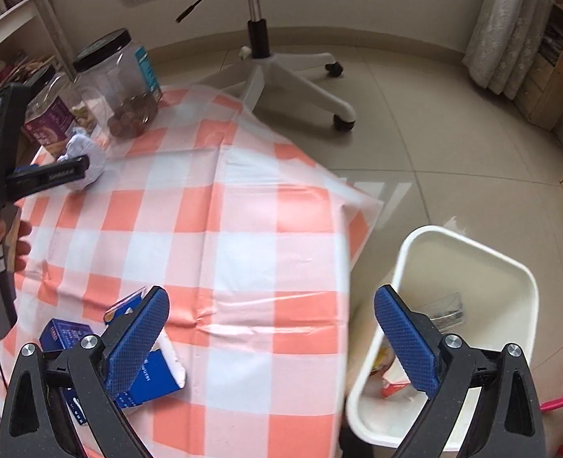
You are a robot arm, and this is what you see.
Who is nearer to the camera, the spot at pixel column 285, row 286 or the spot at pixel column 349, row 54?

the spot at pixel column 285, row 286

Compute the depth of the spot at pixel column 249, row 62 in camera coordinates.

58 cm

Compare the depth of the spot at pixel column 342, row 92 and the spot at pixel column 104, row 307. Which is farther?

the spot at pixel column 342, row 92

I'd like to know the distance between the spot at pixel column 104, row 307 and the spot at pixel column 249, row 62.

66 cm

